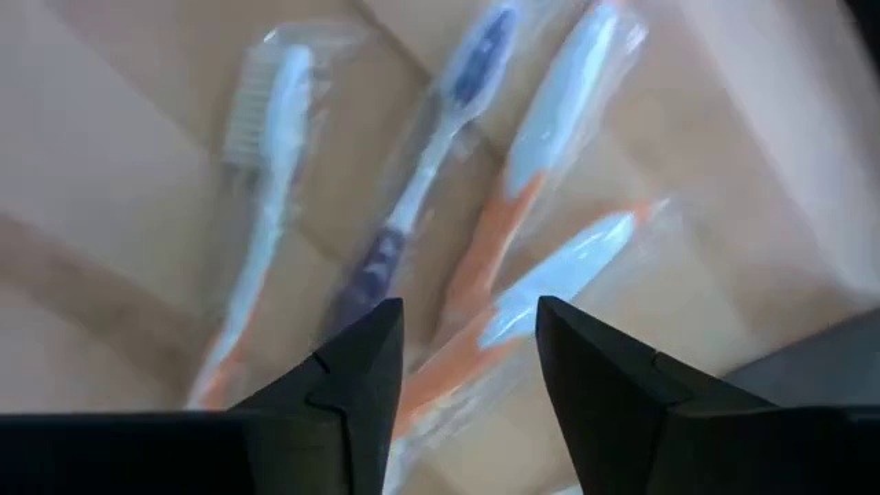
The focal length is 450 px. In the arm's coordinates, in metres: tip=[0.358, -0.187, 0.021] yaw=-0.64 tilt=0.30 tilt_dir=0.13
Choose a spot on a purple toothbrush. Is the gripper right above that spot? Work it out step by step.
Purple toothbrush: at (469, 83)
Going straight down, the gripper lands at: (456, 295)
Offset right in the image ≈ 0.001 m
Offset up in the image ≈ 0.058 m
Image right, in the arm's axes = (cos(yaw), sin(yaw)) = (cos(-0.64), sin(-0.64)) = (0.802, -0.597)
Image up, in the arm's axes = (-sin(yaw), cos(yaw)) = (0.597, 0.802)
Move = offset right × image right + offset up × image up = 0.001 × (0.802, -0.597) + 0.058 × (0.597, 0.802) = (0.035, 0.046) m
Goal = tip + move = (0.358, -0.187) + (0.035, 0.046) = (0.393, -0.141) m
Distance to move = √(0.035² + 0.046²) = 0.058 m
Lined up (within 0.02 m)? 0.058 ≥ 0.02, so no
